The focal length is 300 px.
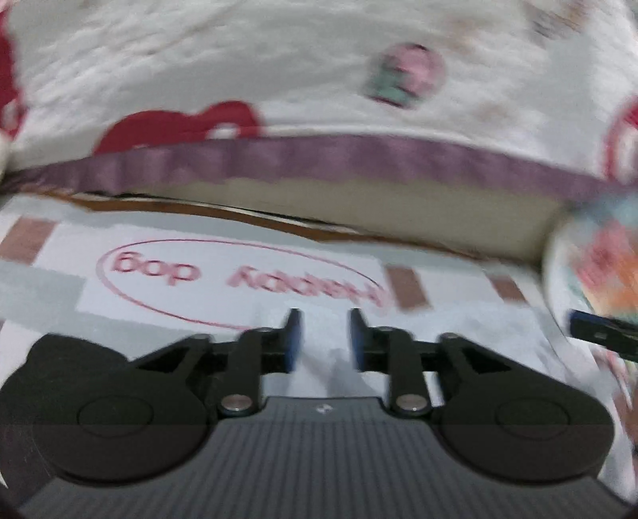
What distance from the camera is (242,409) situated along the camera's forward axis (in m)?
0.058

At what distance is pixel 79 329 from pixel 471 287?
41.6 cm

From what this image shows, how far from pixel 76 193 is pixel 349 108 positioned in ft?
1.039

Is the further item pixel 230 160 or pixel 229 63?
pixel 230 160

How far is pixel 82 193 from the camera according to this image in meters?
0.259

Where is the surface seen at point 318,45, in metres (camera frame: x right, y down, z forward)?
(-0.002, -0.179, 0.216)

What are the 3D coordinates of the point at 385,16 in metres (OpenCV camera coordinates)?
(0.055, -0.201, 0.194)

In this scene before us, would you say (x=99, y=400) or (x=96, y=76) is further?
(x=96, y=76)

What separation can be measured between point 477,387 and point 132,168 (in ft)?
1.125

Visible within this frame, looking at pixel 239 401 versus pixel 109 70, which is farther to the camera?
pixel 109 70

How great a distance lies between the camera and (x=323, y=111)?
0.837ft

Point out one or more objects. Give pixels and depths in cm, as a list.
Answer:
- purple ruffled hem [359, 159]: 28.3 cm

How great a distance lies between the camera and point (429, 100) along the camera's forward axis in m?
0.239

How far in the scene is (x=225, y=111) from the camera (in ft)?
0.840

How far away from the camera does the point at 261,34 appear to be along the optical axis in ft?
0.687

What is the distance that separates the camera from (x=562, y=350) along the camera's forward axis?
0.994ft

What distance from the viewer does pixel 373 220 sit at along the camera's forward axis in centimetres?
33.8

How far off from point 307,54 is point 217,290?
21.9 centimetres
